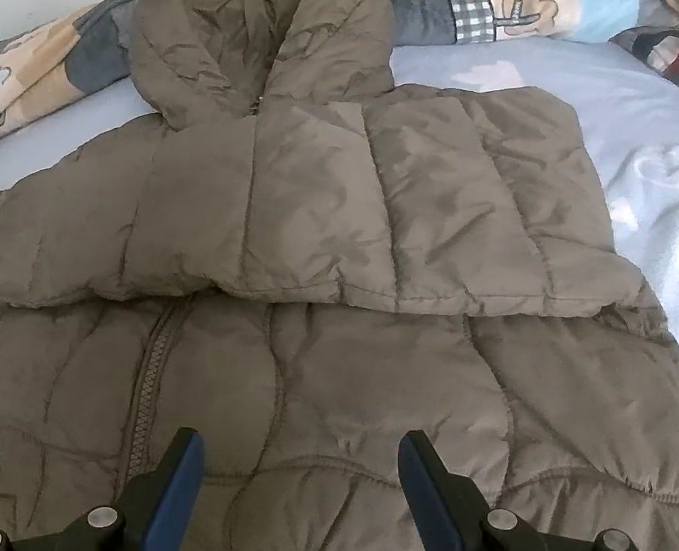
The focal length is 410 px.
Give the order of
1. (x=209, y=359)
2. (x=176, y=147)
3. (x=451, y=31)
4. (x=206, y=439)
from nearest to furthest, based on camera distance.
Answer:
(x=206, y=439) < (x=209, y=359) < (x=176, y=147) < (x=451, y=31)

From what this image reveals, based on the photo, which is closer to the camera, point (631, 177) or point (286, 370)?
point (286, 370)

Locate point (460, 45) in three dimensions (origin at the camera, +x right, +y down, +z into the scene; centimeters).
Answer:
(16.1, -30.1, 46.1)

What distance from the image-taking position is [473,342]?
0.548ft

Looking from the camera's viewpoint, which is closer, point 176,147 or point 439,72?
point 176,147

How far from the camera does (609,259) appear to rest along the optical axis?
0.182 metres

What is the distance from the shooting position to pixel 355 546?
0.387 feet

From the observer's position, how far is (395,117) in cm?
25.7

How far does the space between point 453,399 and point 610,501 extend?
3.08 inches

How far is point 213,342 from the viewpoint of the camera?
0.176 metres

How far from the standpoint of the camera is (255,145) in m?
0.241

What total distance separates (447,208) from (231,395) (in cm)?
13.5

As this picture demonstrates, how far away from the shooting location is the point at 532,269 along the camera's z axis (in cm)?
17.9

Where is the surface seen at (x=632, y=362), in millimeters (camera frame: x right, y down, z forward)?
(135, 34, 151)

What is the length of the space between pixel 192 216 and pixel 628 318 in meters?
0.235

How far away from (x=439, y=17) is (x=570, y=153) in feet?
1.036

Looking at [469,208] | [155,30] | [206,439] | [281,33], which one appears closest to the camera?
[206,439]

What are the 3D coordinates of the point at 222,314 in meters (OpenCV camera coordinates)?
(-0.054, 0.017, 0.186)

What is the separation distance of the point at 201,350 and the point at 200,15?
1.289 ft

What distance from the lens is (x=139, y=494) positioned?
0.073 meters

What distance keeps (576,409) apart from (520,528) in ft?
0.317

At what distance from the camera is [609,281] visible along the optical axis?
0.580 ft

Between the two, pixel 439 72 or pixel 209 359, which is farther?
pixel 439 72
